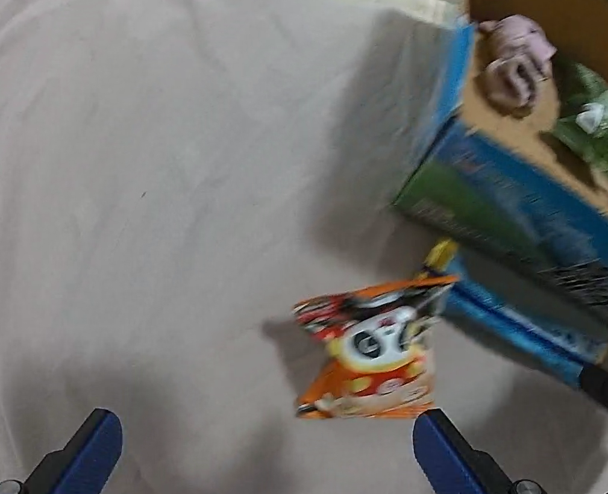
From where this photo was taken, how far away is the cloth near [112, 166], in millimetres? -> I'd estimate 269 millimetres.
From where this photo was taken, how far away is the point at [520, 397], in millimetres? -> I'd estimate 229 millimetres.
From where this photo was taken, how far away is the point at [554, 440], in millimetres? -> I'd estimate 223 millimetres.
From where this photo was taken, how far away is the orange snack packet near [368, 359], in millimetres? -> I'd estimate 174 millimetres.
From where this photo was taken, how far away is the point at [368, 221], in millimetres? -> I'd estimate 254 millimetres.
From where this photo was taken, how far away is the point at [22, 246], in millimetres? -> I'd estimate 242 millimetres.
